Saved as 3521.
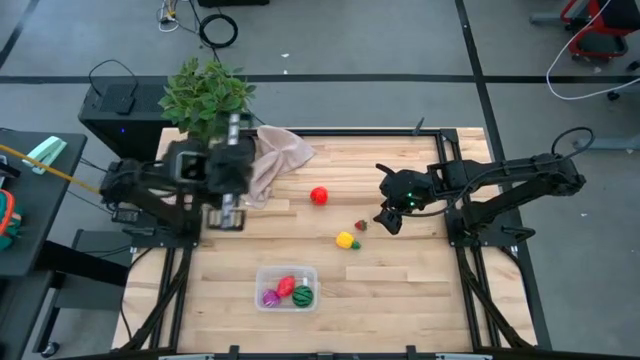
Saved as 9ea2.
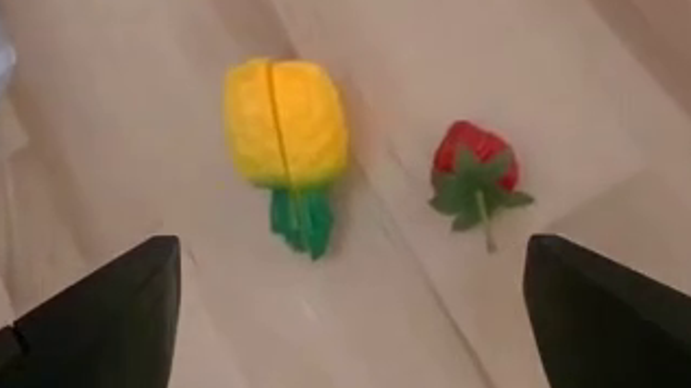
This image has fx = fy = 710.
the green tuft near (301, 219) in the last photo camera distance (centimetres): 27.8
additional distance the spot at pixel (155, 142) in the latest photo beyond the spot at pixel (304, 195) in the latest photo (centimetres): 5.1
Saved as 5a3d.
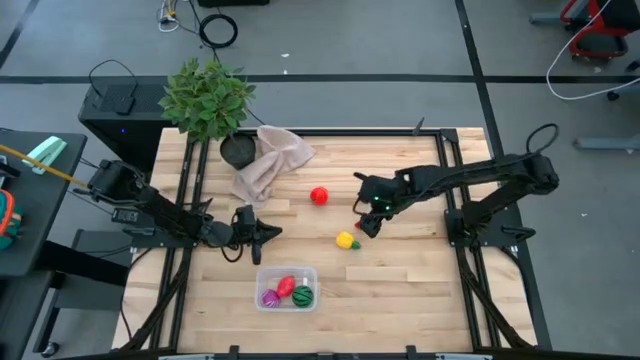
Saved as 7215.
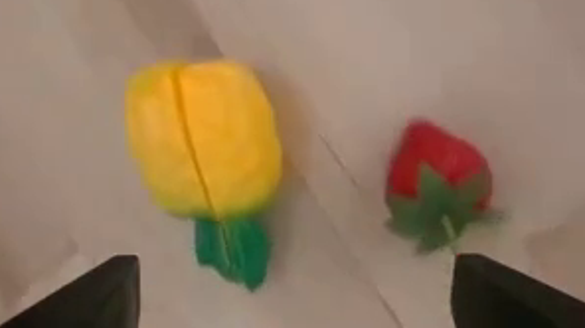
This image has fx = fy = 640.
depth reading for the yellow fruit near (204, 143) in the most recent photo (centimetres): 19.1
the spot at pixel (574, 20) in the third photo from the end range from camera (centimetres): 28.2
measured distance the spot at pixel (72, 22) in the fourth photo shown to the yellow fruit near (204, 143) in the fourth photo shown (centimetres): 9.9
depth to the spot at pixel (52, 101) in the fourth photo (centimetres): 25.5
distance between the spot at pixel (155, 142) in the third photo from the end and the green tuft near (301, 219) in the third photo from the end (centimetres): 9.4
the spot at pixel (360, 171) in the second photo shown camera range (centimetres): 30.0
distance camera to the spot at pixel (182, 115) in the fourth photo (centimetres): 19.1
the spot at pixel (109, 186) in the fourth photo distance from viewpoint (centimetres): 24.9
